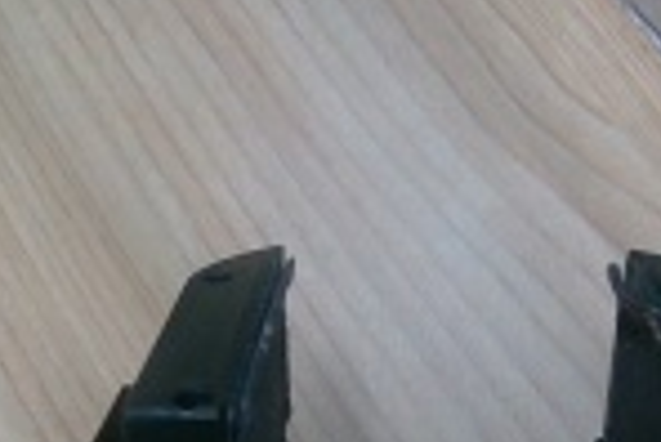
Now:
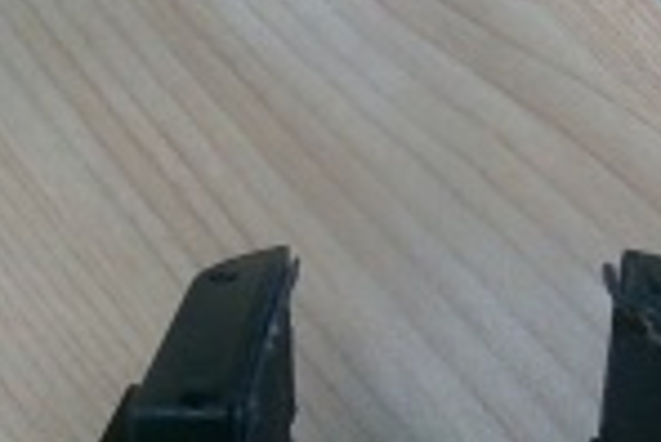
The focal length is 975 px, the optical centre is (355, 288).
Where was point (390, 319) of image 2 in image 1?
[466, 441]
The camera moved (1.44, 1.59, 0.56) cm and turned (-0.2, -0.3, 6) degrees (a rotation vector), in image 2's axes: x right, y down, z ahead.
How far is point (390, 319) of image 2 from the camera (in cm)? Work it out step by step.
Same point in image 1: (466, 441)
Lens distortion: small
Without the rotation = (466, 441) rotated by (0.2, 0.3, -6) degrees = (486, 425)
Parallax in y = 425 - 319 = 106 px
Pixels from centre = 425 - 288 = 137 px
Depth = (focal length * move down - pixels from centre * move ahead) / parallax = (975 * 1.59 - 137 * 0.56) / 106 = (1550.25 - 76.72) / 106 = 1473.53 / 106 = 13.9 cm
